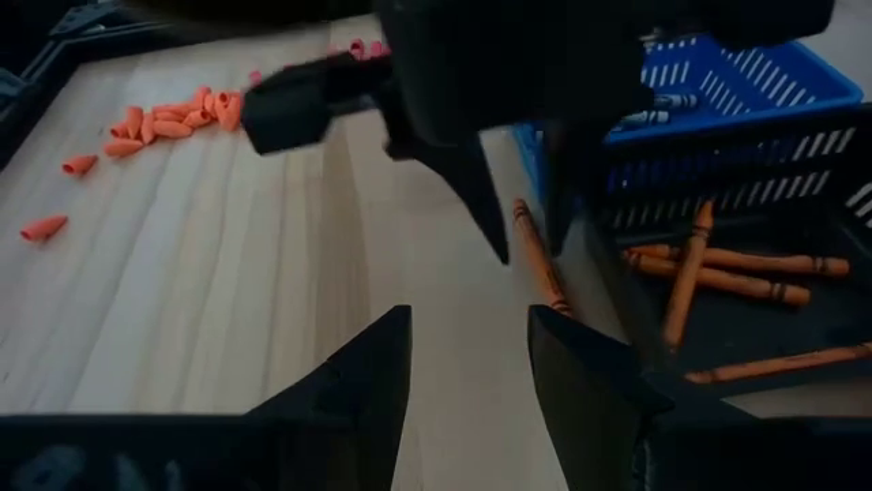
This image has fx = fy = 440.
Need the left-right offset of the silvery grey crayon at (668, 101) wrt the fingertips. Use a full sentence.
The off-center distance of the silvery grey crayon at (668, 101) from the gripper centerline is 13.0 cm to the right.
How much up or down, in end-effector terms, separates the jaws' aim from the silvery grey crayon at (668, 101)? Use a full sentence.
Aligning the fingers with the silvery grey crayon at (668, 101), as seen in the wrist camera, takes a vertical move of 4.9 cm up.
